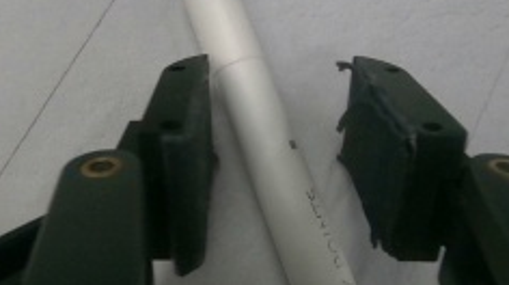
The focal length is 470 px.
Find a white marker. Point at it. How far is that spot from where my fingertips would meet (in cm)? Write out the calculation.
Where the fingertips would meet: pixel (268, 120), depth: about 10.8 cm
White marker: pixel (266, 150), depth: about 10.1 cm
Ahead = object depth - fingertip depth = 10.1 - 10.8 = -0.7 cm
Right of the fingertips: about -0.1 cm
Down from the fingertips: about 0.7 cm
Distance = sqrt(ahead^2 + right^2 + down^2) = sqrt((-0.7)^2 + (-0.1)^2 + 0.7^2) = 1.0 cm
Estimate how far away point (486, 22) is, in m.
0.118
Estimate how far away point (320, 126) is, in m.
0.111
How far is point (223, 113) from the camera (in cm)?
11.1
